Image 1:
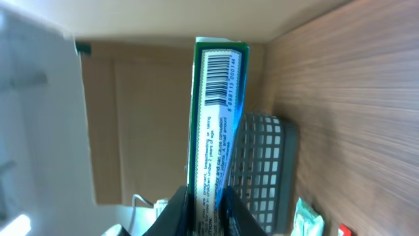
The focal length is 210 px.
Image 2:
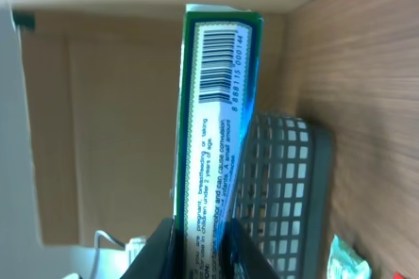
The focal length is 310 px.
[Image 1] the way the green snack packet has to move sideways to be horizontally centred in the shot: left.
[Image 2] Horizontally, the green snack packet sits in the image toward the right.
